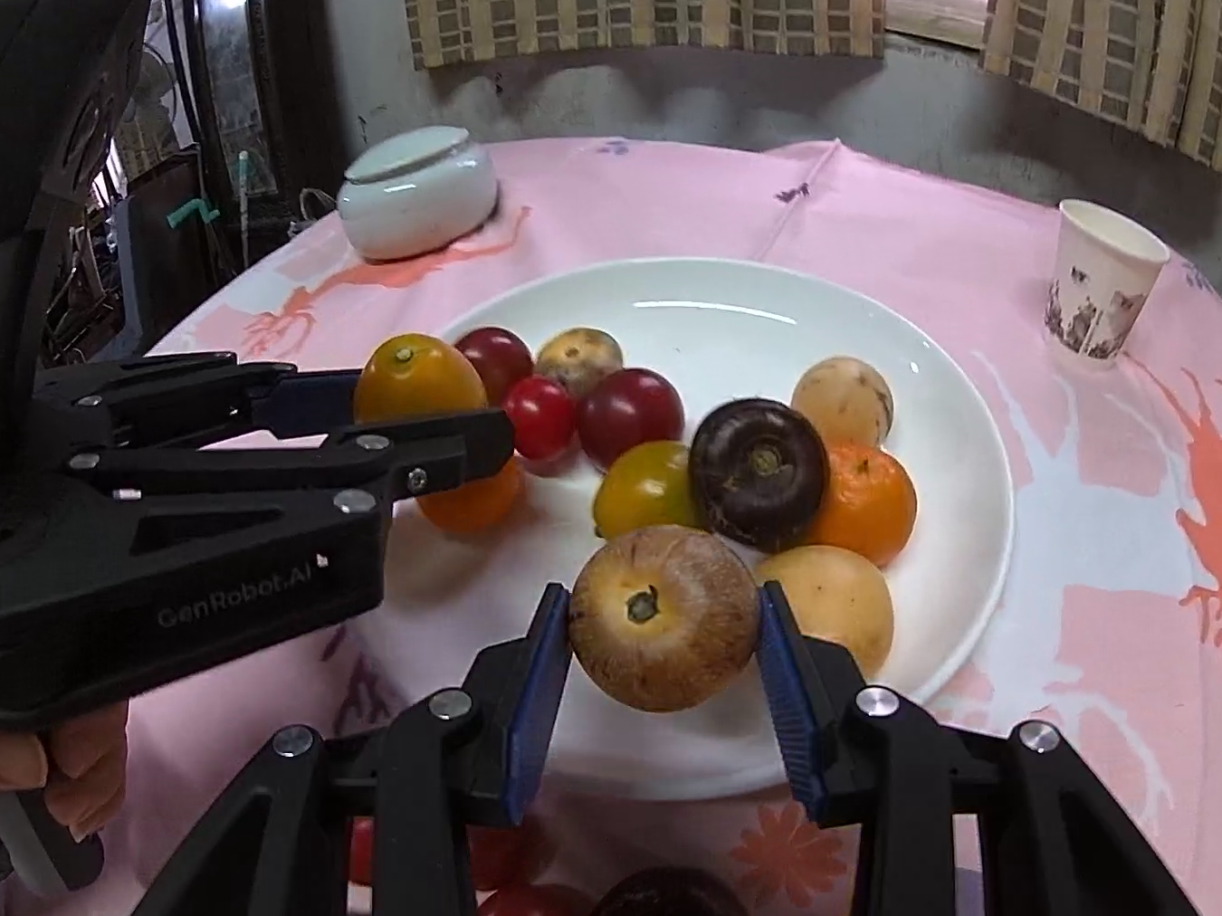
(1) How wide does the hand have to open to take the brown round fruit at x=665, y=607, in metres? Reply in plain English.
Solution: The brown round fruit at x=665, y=607 is approximately 0.037 m in width.
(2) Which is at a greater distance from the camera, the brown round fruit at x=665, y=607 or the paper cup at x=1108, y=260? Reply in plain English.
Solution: Of the brown round fruit at x=665, y=607 and the paper cup at x=1108, y=260, the one with the larger depth is the paper cup.
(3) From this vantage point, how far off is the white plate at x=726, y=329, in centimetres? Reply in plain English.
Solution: Relative to the camera, the white plate at x=726, y=329 sits at a depth of 26.7 cm.
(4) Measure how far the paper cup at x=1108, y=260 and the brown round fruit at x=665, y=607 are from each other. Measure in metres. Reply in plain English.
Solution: The distance separating the paper cup at x=1108, y=260 and the brown round fruit at x=665, y=607 is roughly 0.275 m.
